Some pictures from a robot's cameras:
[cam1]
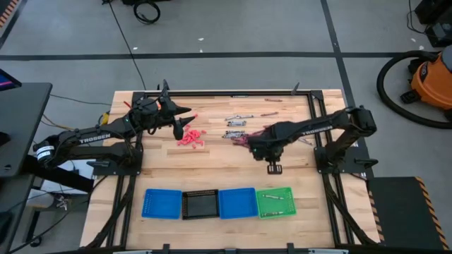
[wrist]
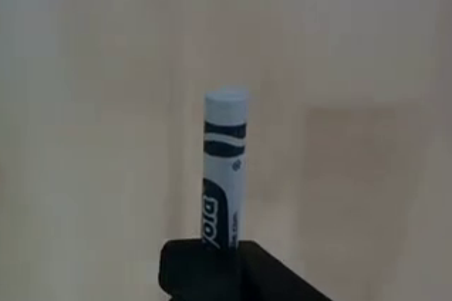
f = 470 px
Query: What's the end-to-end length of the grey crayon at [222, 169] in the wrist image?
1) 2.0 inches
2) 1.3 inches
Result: 2)
